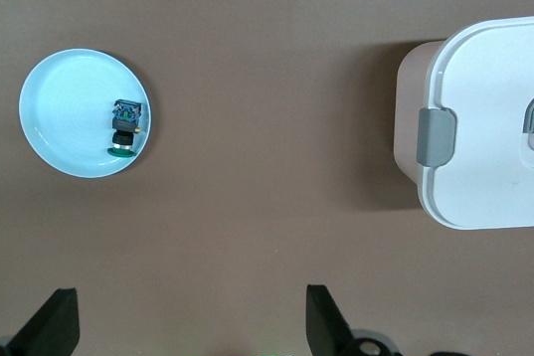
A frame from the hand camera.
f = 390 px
**Question:** Identify whether the green switch @ x=125, y=126 is left or right of the gripper in the image. Format: JSON
**Answer:** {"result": "left"}

**Question:** In the picture from the camera on the wrist, what's the up/down difference between the green switch @ x=125, y=126 and the gripper's direction line? Answer in centimeters. Format: JSON Use signs: + is down.
**Answer:** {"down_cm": -5.8}

**Question:** Can you tell how far the green switch @ x=125, y=126 is from the camera? Answer in centimeters. Format: JSON
**Answer:** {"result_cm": 53.5}

